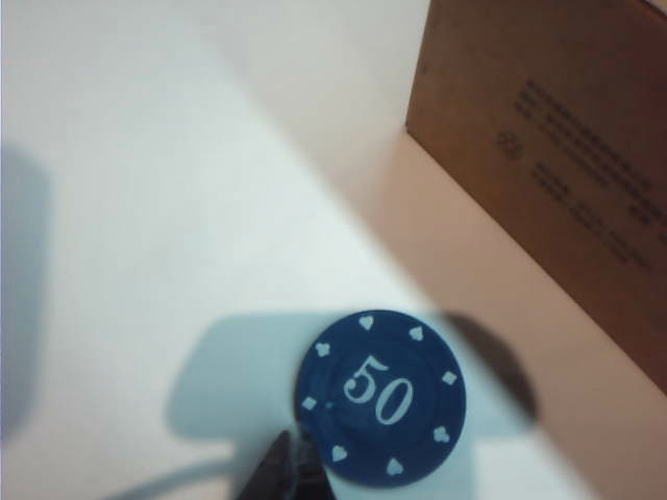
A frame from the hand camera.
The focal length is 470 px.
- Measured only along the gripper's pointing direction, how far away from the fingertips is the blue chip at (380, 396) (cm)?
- Along the gripper's pointing direction, the blue chip at (380, 396) lies ahead of the fingertips by 1.2 cm.
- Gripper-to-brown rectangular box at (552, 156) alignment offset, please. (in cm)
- The in-plane displacement between the gripper axis and the brown rectangular box at (552, 156) amounts to 5.2 cm right and 4.7 cm up.
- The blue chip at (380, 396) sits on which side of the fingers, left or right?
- From the hand's current position, the blue chip at (380, 396) is to the right.
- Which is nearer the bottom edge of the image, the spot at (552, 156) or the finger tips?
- The finger tips are nearer the bottom of the image than the spot at (552, 156).
